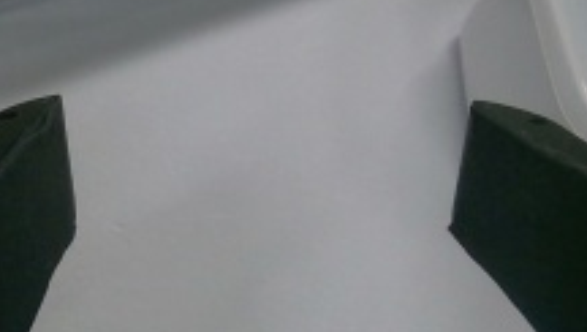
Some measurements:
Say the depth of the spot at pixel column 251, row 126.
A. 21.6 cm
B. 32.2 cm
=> A.
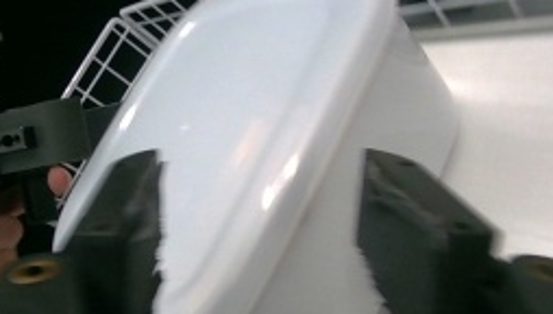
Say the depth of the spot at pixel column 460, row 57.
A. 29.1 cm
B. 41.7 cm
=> B.
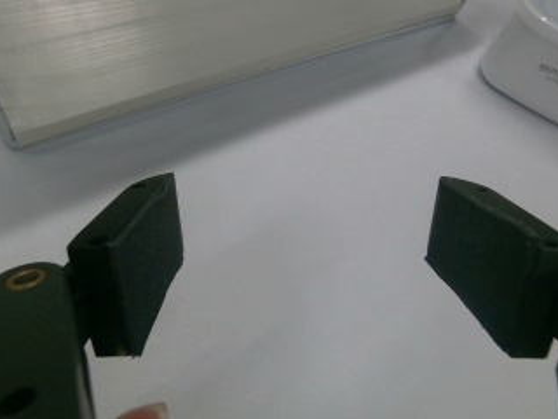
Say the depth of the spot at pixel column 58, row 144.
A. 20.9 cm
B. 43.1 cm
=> A.
